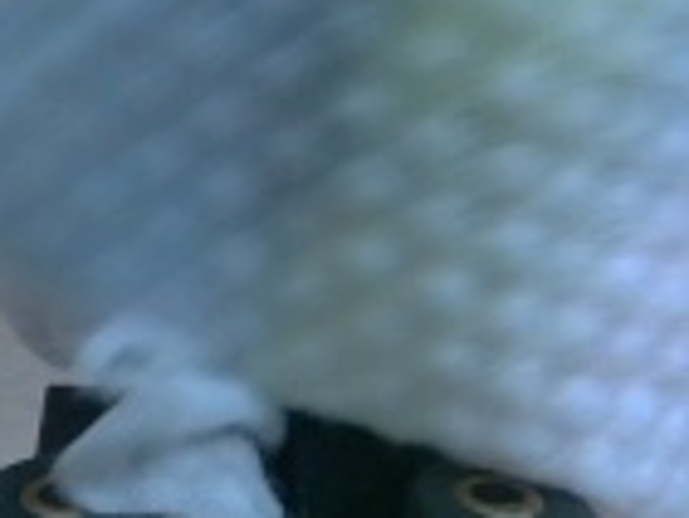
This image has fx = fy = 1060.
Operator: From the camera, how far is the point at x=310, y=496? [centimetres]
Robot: The point at x=310, y=496 sits about 7.9 cm away.
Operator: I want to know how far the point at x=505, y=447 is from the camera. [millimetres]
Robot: About 80 mm from the camera.
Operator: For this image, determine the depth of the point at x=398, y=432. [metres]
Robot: Looks like 0.081 m.
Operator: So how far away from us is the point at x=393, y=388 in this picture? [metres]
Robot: Somewhere near 0.080 m.
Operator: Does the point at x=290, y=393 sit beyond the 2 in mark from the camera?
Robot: yes
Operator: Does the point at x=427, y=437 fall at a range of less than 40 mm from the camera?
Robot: no
